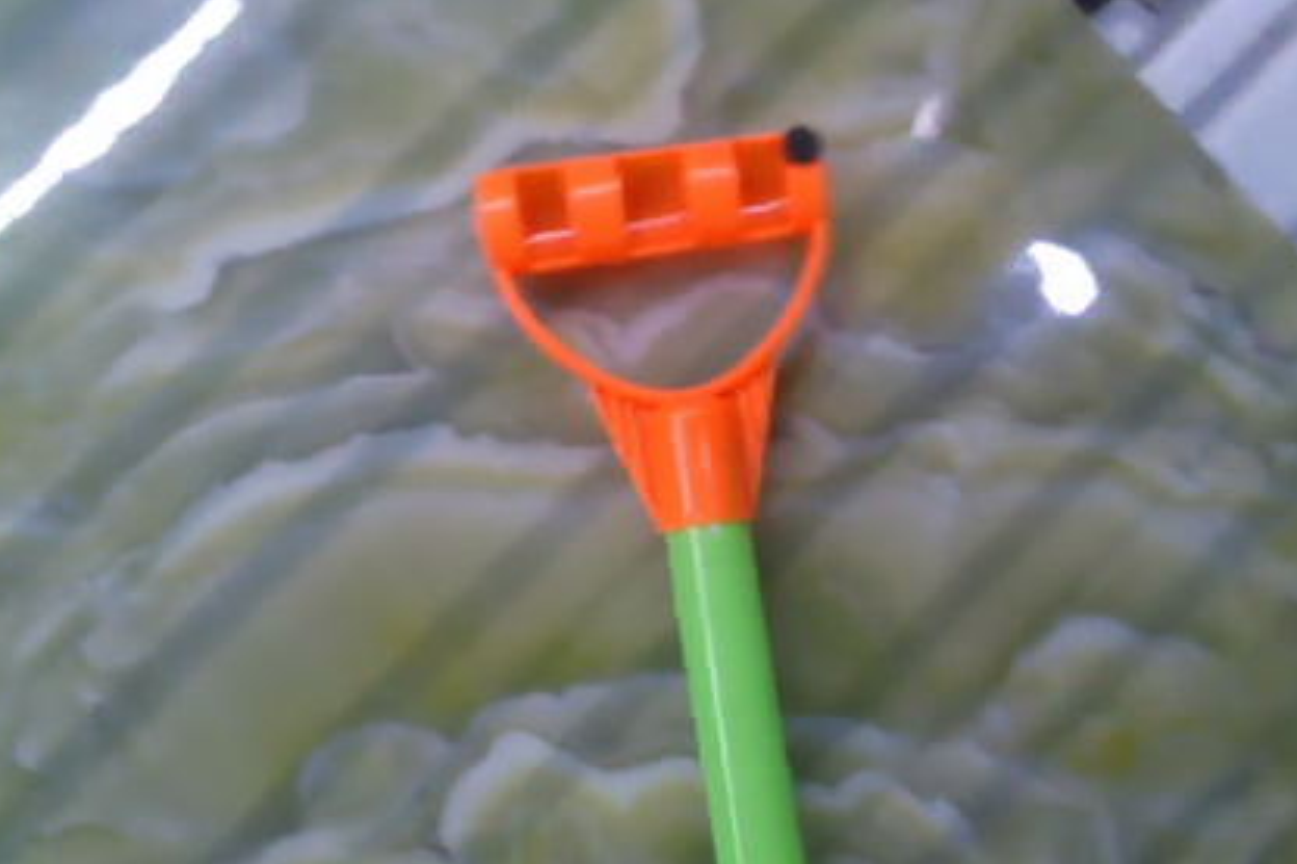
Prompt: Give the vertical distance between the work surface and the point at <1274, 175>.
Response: It's 0.0 in up.

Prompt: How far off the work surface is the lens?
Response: It's 13.0 in up.

